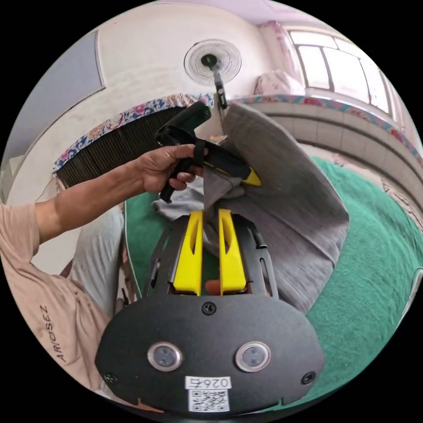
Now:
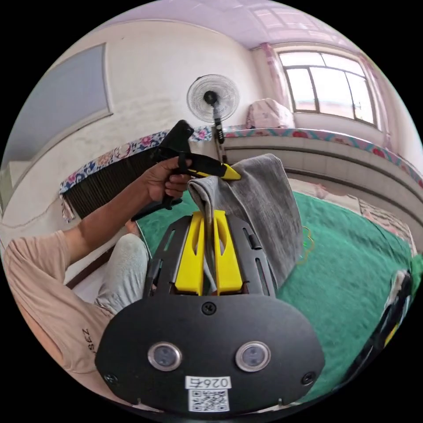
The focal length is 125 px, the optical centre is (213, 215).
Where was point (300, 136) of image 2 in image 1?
[313, 104]
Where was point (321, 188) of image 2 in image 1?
[339, 158]
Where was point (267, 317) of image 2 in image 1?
on the gripper
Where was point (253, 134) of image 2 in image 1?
[260, 100]
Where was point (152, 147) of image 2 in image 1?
[146, 115]
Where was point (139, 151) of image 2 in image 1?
[131, 120]
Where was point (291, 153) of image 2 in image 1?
[303, 121]
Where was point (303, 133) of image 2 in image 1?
[316, 101]
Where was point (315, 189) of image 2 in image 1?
[332, 157]
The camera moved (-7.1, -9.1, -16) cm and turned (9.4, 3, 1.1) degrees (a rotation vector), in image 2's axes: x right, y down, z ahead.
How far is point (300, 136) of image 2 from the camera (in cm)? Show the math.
Match in image 1: (313, 104)
Lens distortion: too large to triangulate
Depth by eye ≈ 107.0 cm
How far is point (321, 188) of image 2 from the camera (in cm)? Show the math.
Match in image 1: (339, 158)
Lens distortion: too large to triangulate
Depth by eye ≈ 76.3 cm
